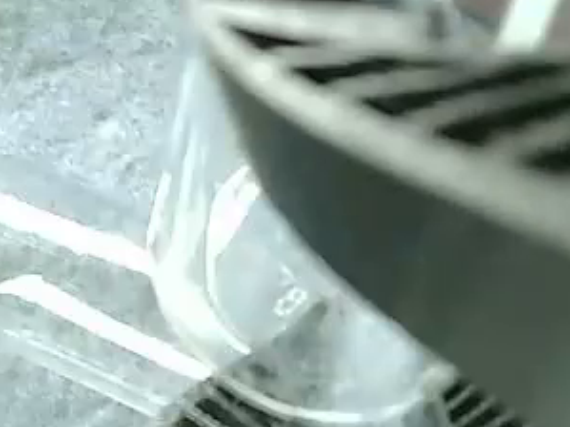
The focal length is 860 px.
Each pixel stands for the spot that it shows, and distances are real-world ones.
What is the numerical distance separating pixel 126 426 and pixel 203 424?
0.348 feet

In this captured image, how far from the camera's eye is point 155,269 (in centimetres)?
23.4

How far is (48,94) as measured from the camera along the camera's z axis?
270 millimetres

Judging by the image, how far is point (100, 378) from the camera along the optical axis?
0.708 feet

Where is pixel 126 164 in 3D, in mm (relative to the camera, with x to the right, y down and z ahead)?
(-45, -14, 254)

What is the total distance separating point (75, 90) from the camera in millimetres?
271

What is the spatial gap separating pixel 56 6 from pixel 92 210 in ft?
0.280

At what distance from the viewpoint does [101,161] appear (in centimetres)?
25.5

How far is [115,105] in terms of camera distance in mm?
267

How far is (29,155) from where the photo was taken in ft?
0.842

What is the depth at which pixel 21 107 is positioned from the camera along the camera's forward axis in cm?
26.7

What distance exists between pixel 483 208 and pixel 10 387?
0.188 meters

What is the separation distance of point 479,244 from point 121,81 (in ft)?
0.772

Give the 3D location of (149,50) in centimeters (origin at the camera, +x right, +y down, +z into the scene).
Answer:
(-4.3, -5.2, 28.0)

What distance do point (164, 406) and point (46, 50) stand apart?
129mm

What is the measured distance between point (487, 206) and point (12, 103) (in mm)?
240

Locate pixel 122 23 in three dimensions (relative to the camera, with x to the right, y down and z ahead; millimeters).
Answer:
(-52, -62, 287)

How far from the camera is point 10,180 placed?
0.252 m
